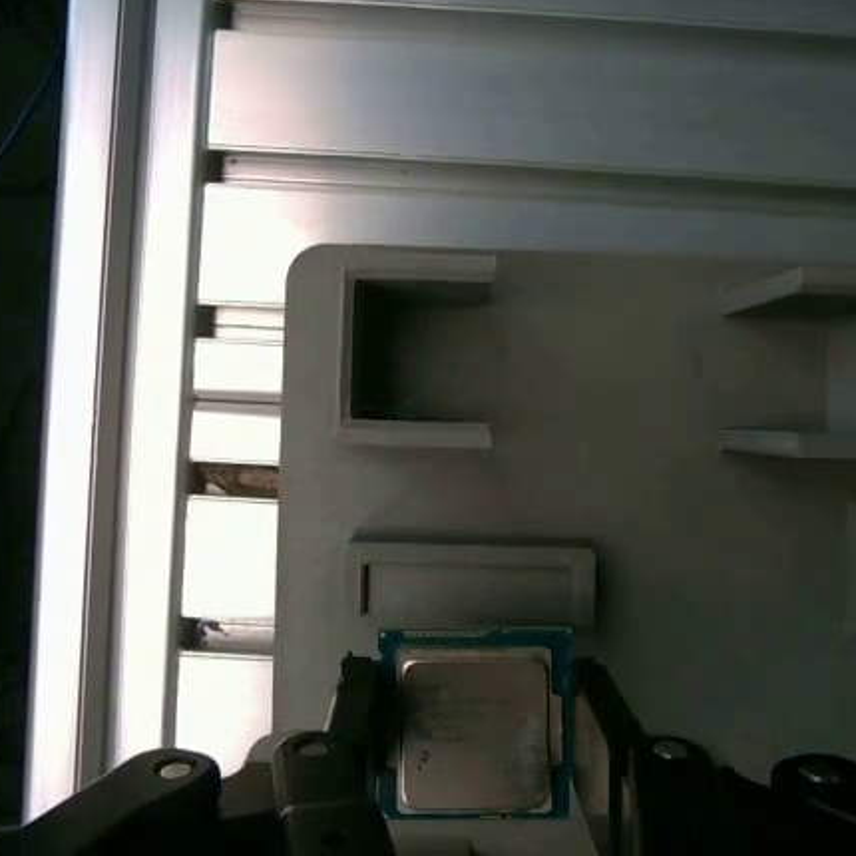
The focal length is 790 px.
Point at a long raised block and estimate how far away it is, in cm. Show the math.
Location: (472, 582)
Endpoints: (349, 585), (594, 585)
Apparent size = 594 - 349 = 245 px
True size: about 5.7 cm
Distance from the camera = focal length * true size / apparent size = 790 * 5.7 / 245 = 18.4 cm
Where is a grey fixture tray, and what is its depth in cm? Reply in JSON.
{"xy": [675, 558], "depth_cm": 19.4}
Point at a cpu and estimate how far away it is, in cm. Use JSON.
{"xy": [472, 733], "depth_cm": 14.9}
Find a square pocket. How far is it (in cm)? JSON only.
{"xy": [417, 355], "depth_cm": 19.3}
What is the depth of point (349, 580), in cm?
18.4
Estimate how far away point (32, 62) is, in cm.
105.3
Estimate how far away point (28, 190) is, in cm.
105.1
